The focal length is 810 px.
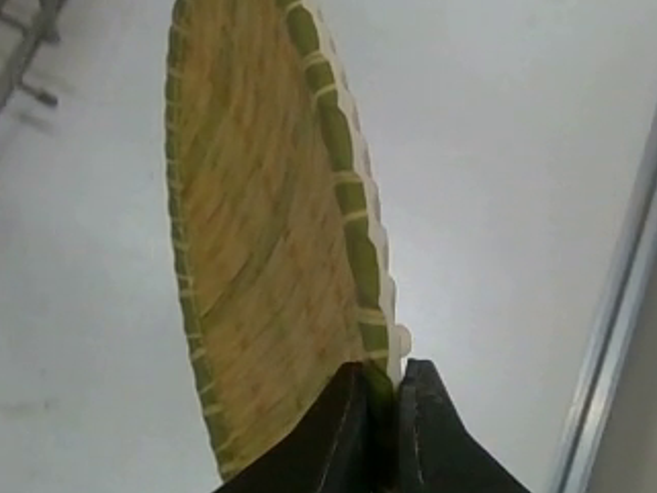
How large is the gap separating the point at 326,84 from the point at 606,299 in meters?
0.417

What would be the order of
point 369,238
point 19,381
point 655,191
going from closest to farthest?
point 369,238, point 19,381, point 655,191

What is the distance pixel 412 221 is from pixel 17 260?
8.70 inches

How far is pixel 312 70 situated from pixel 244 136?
5.7 cm

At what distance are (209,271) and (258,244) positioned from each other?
3.4 centimetres

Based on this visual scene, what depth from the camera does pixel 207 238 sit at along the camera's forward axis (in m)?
0.231

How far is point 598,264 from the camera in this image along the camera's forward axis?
1.683ft

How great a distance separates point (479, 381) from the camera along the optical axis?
0.483 m

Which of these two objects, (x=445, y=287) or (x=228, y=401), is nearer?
(x=228, y=401)

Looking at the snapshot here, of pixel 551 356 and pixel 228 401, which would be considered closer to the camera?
pixel 228 401

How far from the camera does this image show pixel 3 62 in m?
0.463

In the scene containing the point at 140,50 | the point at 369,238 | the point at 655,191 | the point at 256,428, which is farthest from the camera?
the point at 655,191

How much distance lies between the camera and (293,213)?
18.2 cm

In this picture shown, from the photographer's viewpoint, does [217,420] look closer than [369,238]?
No

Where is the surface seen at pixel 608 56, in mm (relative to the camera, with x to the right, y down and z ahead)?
(192, -131, 540)

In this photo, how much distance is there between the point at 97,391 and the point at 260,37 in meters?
0.310

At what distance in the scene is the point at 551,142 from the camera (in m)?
0.521

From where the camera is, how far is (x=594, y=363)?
0.511 meters

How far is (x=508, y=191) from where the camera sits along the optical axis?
50.9cm

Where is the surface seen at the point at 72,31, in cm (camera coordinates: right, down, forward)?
(-14.2, -12.0, 47.3)

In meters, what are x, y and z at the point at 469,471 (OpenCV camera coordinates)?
(0.016, 0.025, 0.089)

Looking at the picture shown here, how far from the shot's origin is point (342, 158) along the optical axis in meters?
0.139

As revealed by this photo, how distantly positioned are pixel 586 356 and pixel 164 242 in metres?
0.270
